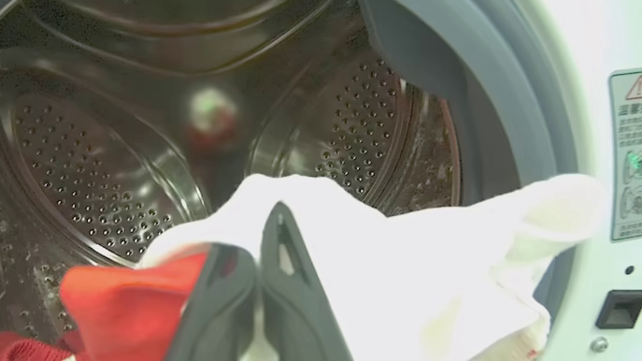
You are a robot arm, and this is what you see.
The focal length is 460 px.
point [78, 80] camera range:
39 cm
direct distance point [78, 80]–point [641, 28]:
41 cm
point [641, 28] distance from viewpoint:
18 cm
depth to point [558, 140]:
19 cm
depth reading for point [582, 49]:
17 cm
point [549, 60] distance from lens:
17 cm
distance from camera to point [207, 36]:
40 cm
